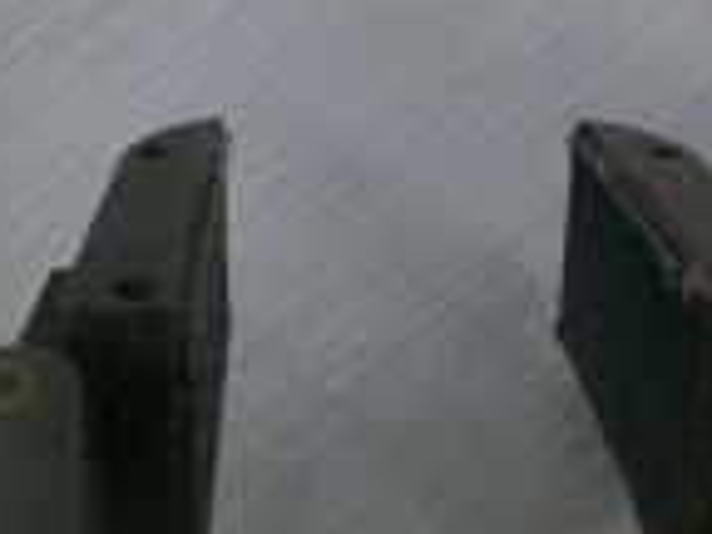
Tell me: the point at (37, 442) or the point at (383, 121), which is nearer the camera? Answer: point at (37, 442)
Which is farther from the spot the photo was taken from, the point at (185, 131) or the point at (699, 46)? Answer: point at (699, 46)
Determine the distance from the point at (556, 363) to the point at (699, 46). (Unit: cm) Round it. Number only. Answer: 5
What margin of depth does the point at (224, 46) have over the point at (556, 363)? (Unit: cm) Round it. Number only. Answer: 2
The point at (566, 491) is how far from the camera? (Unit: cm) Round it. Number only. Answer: 13
